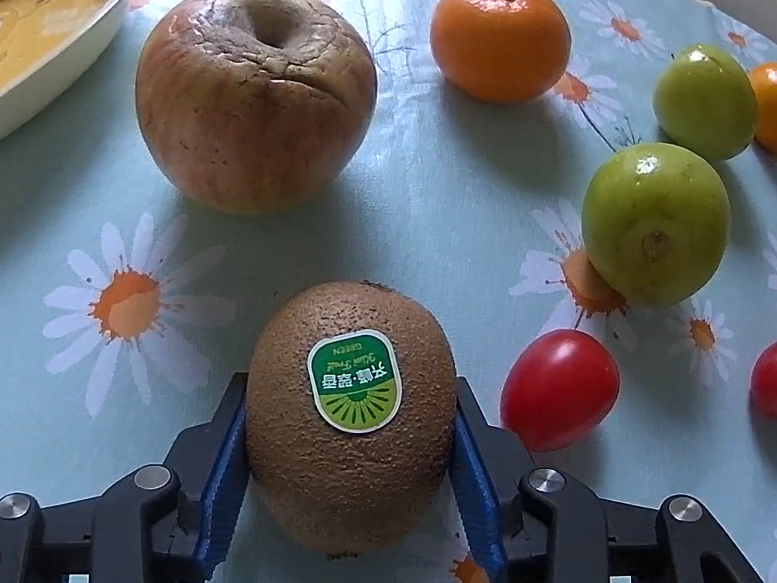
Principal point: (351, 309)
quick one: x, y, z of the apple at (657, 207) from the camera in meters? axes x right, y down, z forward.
(0.087, -0.016, 0.117)
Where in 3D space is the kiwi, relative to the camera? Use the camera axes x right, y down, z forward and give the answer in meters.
(0.000, 0.030, 0.091)
